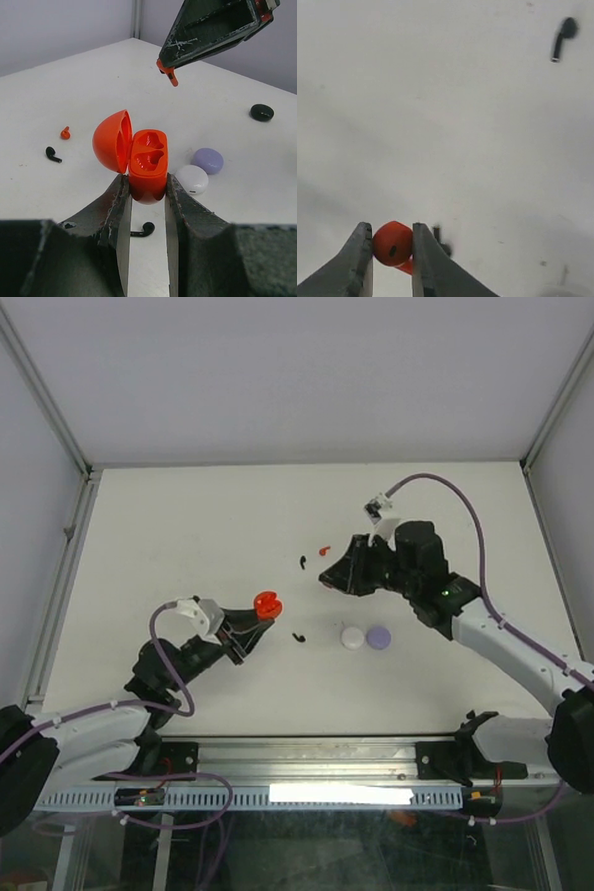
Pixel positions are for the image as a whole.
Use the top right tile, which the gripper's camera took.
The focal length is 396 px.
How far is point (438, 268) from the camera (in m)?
0.10
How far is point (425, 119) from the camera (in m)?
0.36
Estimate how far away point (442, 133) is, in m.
0.35
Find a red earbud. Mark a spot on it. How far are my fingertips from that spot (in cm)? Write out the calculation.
Where the fingertips would meet: at (394, 231), depth ≈ 14.9 cm
Red earbud: at (393, 243), depth ≈ 14.5 cm
Forward = object depth − fingertip depth = 14.5 − 14.9 = -0.4 cm
Right of the fingertips ≈ 0.0 cm
Down from the fingertips ≈ 0.4 cm
Total distance = √(forward² + right² + down²) = √((-0.4)² + 0.0² + 0.4²) = 0.6 cm
